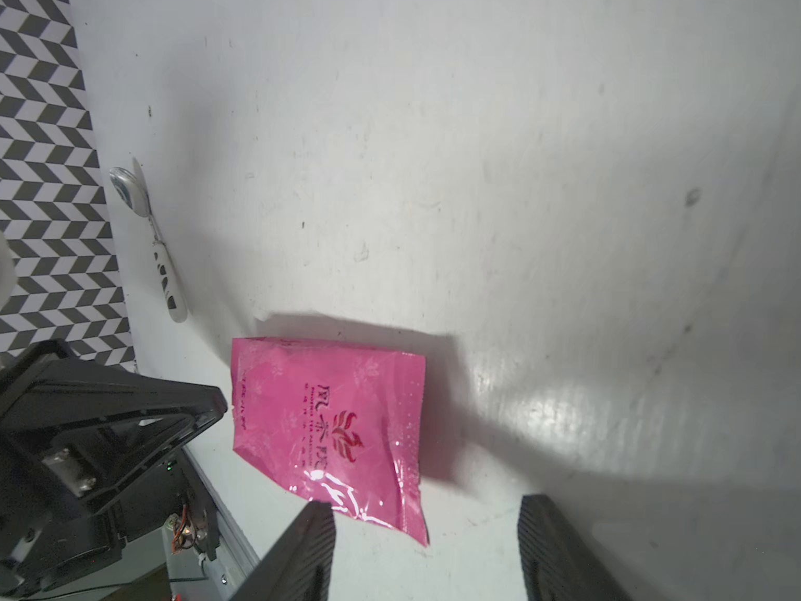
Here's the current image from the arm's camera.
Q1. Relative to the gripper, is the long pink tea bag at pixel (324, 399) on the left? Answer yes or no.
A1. yes

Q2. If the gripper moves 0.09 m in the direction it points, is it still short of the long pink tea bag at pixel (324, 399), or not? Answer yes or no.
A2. no

